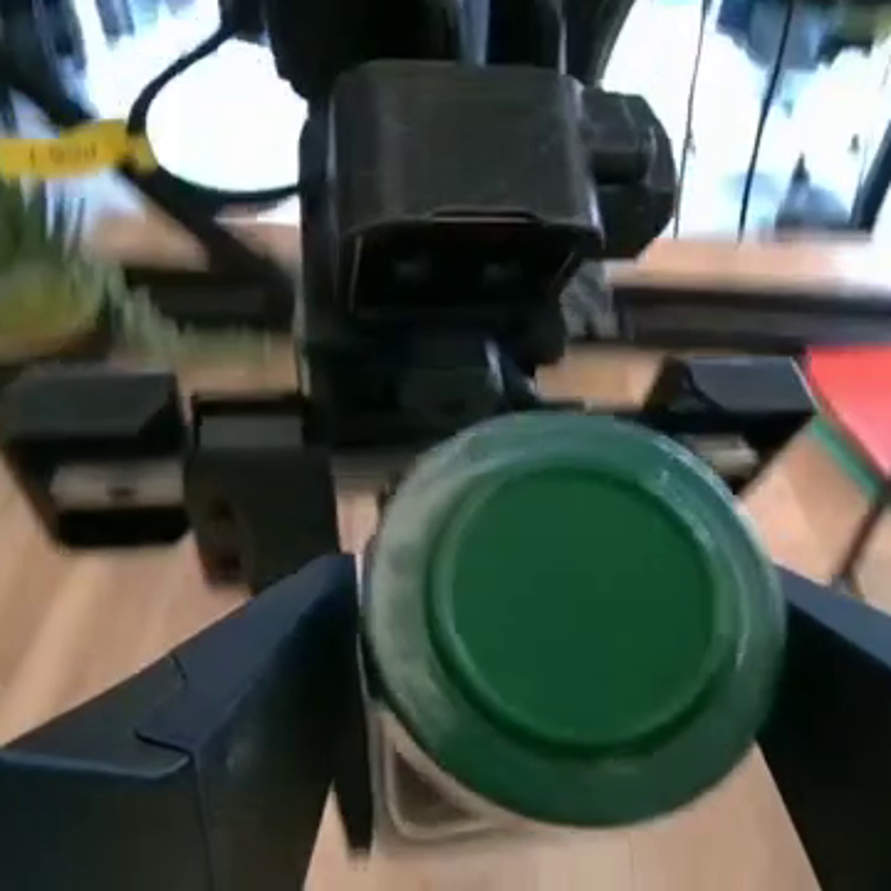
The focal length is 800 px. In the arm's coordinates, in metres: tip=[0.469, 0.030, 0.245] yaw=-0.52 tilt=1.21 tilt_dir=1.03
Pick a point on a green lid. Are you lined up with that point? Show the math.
Green lid: pixel (568, 607)
Where the gripper would land if lowered vertically: (545, 586)
Error right in the picture ≈ -0.002 m
Error up in the picture ≈ -0.021 m
Picture right, in the arm's axes = (cos(yaw), sin(yaw)) = (cos(-0.52), sin(-0.52)) = (0.868, -0.497)
Picture up, in the arm's axes = (-sin(yaw), cos(yaw)) = (0.497, 0.868)
Move = error right * picture right + error up * picture up = -0.002 * (0.868, -0.497) + (-0.021) * (0.497, 0.868) = (-0.012, -0.017) m
Target = tip + move = (0.469, 0.030) + (-0.012, -0.017) = (0.457, 0.013) m
Distance to move = sqrt((-0.012)^2 + (-0.017)^2) = 0.021 m
Lined up (within 0.02 m)? 0.021 >= 0.02, so no
